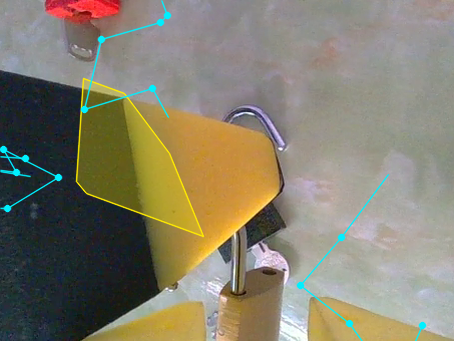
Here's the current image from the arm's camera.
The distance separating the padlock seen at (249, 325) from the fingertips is 0.1in.
